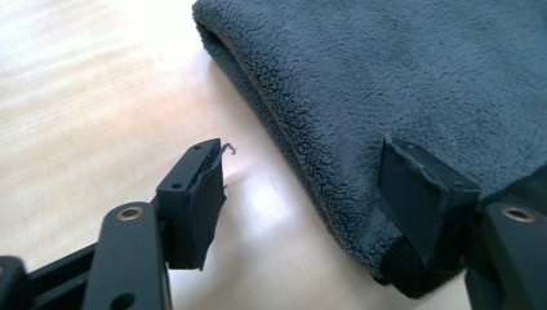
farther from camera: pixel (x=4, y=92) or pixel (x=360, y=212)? pixel (x=4, y=92)
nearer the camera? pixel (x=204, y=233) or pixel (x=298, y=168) pixel (x=204, y=233)
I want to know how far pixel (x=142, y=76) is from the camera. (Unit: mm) 141 mm
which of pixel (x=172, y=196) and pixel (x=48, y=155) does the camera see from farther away pixel (x=48, y=155)
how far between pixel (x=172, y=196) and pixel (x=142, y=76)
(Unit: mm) 97 mm
